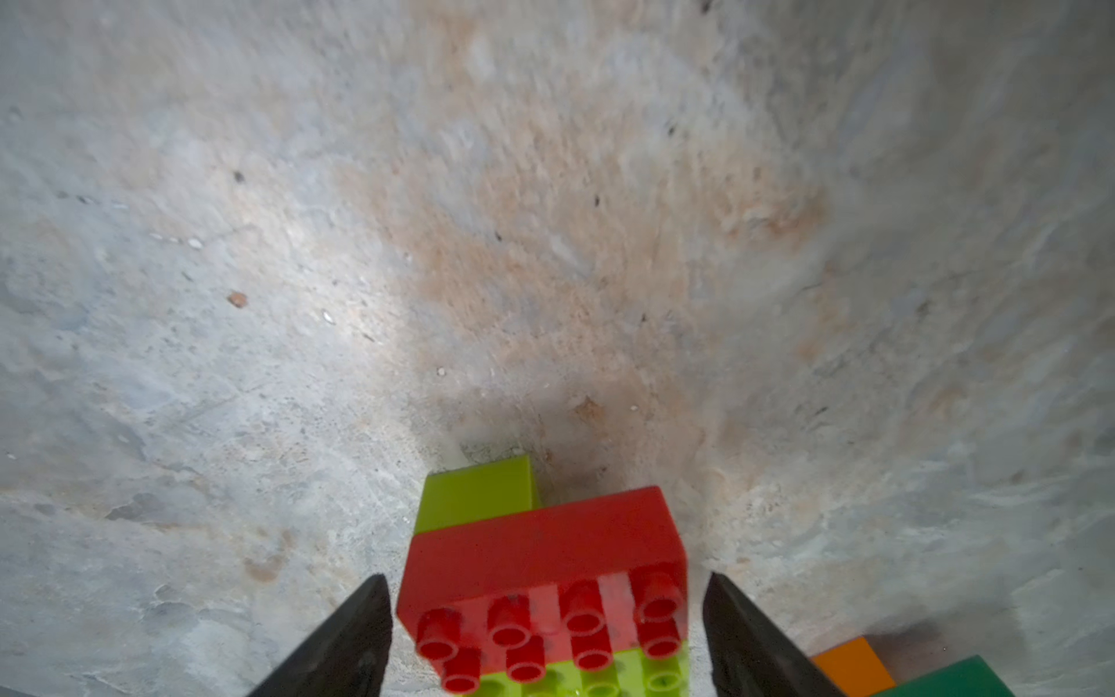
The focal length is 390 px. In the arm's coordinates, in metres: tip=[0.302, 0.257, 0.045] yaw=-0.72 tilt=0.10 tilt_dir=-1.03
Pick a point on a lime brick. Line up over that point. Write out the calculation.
Lime brick: at (475, 492)
Where the gripper would land: (544, 591)
Error right in the image ≈ -0.017 m
Error up in the image ≈ 0.010 m
Image right, in the arm's axes = (cos(yaw), sin(yaw)) = (cos(-0.72), sin(-0.72)) = (0.752, -0.659)
Image up, in the arm's axes = (-sin(yaw), cos(yaw)) = (0.659, 0.752)
Move = error right × image right + error up × image up = -0.017 × (0.752, -0.659) + 0.010 × (0.659, 0.752) = (-0.006, 0.019) m
New position = tip + move = (0.302, 0.257) + (-0.006, 0.019) = (0.296, 0.276) m
Length of the move = √((-0.006)² + 0.019²) = 0.01992 m
Already lined up (within 0.02 m)? 0.01992 < 0.02, so yes
